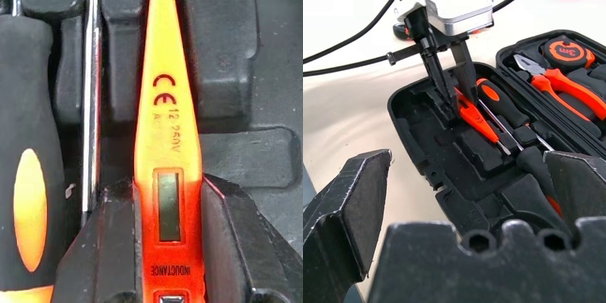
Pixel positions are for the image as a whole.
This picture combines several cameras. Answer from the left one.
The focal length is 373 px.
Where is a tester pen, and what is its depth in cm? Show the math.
Position in the image: (163, 130)
Endpoints: (135, 169), (201, 167)
Size in the image = sqrt((201 - 135)**2 + (169 - 167)**2) = 66 px
Actual size ~ 1.6 cm
Depth = focal length * actual size / size in the image = 373 * 1.6 / 66 = 9.0 cm
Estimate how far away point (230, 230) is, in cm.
7.1
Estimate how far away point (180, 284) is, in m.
0.090
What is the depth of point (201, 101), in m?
0.101
